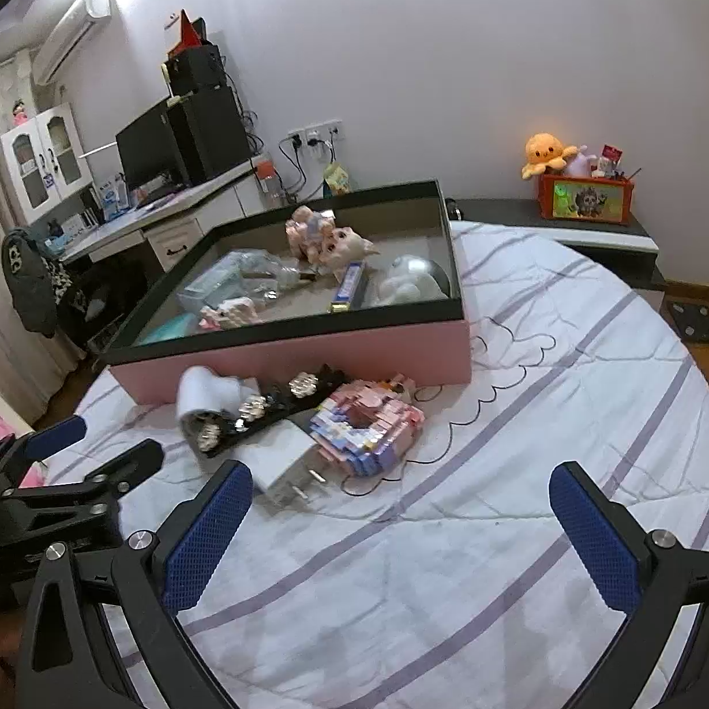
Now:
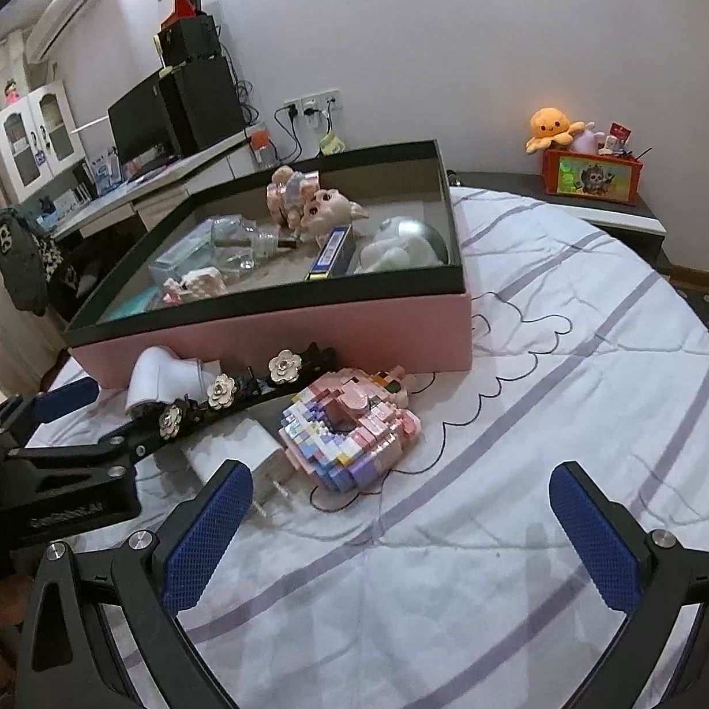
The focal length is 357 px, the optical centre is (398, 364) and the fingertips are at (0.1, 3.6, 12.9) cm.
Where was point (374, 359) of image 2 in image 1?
[386, 373]
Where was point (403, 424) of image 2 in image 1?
[411, 415]
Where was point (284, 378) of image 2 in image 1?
[304, 392]
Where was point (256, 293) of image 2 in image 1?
[288, 322]
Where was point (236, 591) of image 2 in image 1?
[279, 566]
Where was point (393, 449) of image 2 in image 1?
[405, 435]
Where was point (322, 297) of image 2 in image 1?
[344, 325]
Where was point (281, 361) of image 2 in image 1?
[300, 380]
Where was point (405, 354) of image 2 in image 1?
[415, 370]
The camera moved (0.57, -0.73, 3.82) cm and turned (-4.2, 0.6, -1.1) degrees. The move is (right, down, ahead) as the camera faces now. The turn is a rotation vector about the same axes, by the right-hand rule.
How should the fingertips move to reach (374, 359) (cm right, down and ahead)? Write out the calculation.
In image 1: (386, 373)
Lens distortion: too large to triangulate
Depth by eye ≈ 17.2 cm
Right of the camera = (x − centre x) × depth ÷ focal length = (374 − 398) × 17.2 ÷ 357 = -1.2 cm
Down from the camera = (y − centre y) × depth ÷ focal length = (359 − 364) × 17.2 ÷ 357 = -0.2 cm
From the fingertips = (right, down, depth) − fingertips = (-1.2, -0.2, 17.2) − (0.1, 3.6, 12.9) = (-1.3, -3.8, 4.3) cm
Between the fingers? no
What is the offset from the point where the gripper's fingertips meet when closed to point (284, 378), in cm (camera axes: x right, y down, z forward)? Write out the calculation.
In image 1: (304, 392)
Lens distortion: too large to triangulate
Depth by eye ≈ 15.5 cm
Right of the camera ≈ -5.1 cm
Down from the camera ≈ 0.6 cm
From the fingertips = (right, down, depth) − fingertips = (-5.1, 0.6, 15.5) − (0.1, 3.6, 12.9) = (-5.2, -3.0, 2.6) cm
Between the fingers? no
